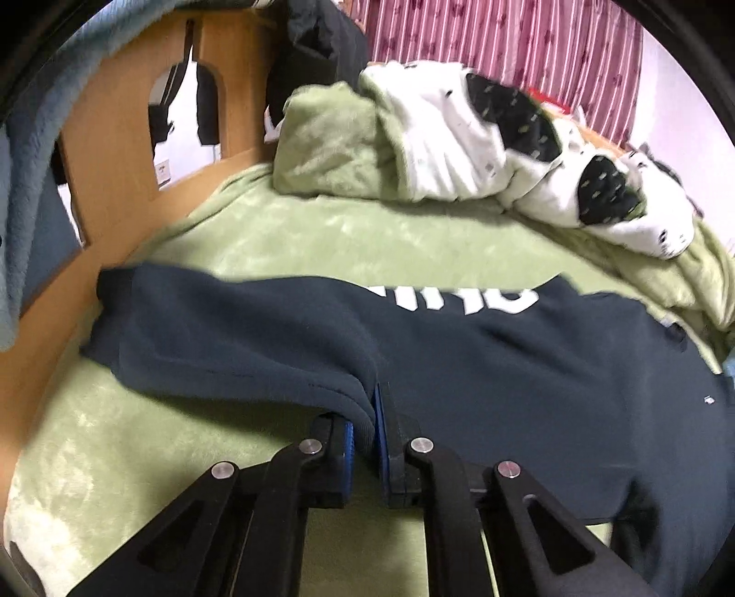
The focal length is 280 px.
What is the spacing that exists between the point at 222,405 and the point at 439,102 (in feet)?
1.442

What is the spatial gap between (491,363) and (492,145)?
29.8 centimetres

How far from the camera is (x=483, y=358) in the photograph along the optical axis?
187mm

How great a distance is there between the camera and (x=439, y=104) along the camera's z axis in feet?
1.004

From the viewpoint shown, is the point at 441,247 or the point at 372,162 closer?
the point at 441,247

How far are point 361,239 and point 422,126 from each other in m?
0.183

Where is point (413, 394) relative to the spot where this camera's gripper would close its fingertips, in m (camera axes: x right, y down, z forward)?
(0.030, 0.010, 0.033)

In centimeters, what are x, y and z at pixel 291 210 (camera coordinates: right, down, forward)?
(-9.2, -14.1, 33.6)

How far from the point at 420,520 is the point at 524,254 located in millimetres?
351

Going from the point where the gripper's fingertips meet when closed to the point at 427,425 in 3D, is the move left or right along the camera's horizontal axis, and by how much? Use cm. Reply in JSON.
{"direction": "right", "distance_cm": 3.7}

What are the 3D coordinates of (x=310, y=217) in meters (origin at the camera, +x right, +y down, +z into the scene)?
(-0.065, -0.126, 0.327)

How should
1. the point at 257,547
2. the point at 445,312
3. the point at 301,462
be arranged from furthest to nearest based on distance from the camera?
the point at 445,312 > the point at 301,462 > the point at 257,547

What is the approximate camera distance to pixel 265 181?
1.274 ft

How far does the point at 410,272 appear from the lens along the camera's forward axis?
273 mm

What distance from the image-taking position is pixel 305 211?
0.335 metres

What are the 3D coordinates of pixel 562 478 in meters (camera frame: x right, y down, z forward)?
(0.123, 0.098, 0.121)

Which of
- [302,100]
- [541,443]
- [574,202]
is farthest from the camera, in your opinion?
[574,202]

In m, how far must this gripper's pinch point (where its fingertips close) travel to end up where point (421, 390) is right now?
0.052

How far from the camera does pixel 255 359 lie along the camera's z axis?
0.148 m

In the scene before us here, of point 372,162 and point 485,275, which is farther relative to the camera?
point 372,162

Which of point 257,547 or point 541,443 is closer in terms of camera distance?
point 257,547

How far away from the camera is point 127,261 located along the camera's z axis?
219mm

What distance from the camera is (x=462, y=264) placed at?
29.5 centimetres

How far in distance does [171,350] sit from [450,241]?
0.315m

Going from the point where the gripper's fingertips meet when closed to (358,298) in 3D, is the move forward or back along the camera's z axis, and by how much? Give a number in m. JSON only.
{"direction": "forward", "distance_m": 0.071}

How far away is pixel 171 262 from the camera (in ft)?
0.780
